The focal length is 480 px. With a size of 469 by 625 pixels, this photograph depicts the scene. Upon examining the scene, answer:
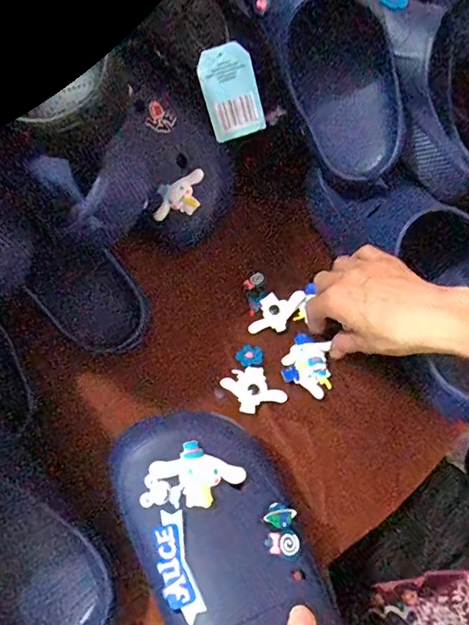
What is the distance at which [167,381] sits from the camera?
0.45 metres

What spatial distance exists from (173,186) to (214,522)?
0.30 meters

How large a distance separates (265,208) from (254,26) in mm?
162

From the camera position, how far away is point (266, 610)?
0.962ft

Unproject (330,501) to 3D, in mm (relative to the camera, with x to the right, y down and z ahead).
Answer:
(81, 160, 403)

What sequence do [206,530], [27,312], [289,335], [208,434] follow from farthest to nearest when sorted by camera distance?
[289,335]
[27,312]
[208,434]
[206,530]

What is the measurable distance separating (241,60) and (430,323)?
0.29 metres

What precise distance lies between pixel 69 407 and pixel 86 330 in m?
0.07

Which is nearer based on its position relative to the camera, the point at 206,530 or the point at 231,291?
the point at 206,530

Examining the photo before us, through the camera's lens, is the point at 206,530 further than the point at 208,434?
No

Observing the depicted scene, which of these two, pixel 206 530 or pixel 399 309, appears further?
pixel 399 309

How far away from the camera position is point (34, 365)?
40.2 centimetres

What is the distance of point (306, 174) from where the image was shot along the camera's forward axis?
47.0cm

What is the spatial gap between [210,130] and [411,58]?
201 mm

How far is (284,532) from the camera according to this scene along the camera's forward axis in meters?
0.32

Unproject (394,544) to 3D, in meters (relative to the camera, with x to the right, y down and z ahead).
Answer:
(0.153, 0.223, 0.456)

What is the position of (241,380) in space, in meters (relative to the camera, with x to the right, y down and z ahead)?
(0.007, 0.062, 0.435)

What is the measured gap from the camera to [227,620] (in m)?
0.29

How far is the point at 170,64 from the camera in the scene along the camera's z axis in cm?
43.3

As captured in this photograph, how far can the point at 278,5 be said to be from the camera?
0.40m

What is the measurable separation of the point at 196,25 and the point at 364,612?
54.4cm

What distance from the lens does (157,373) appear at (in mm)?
446

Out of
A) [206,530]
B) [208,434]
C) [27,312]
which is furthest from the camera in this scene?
[27,312]
